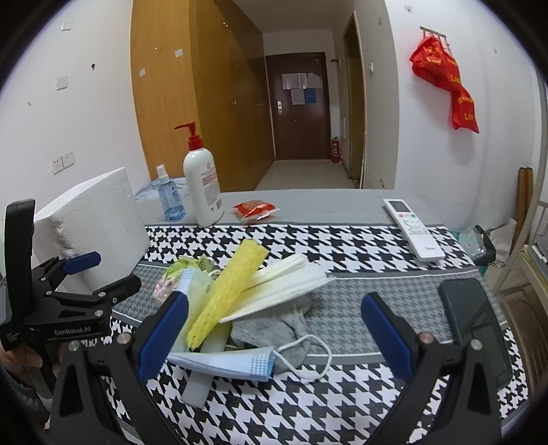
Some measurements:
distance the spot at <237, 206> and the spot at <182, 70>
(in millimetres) 1327
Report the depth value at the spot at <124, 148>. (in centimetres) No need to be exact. 118
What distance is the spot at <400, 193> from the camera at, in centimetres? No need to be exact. 44
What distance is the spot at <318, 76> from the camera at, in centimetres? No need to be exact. 278
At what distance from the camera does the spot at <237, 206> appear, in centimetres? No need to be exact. 42
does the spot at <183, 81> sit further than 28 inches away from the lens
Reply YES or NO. YES
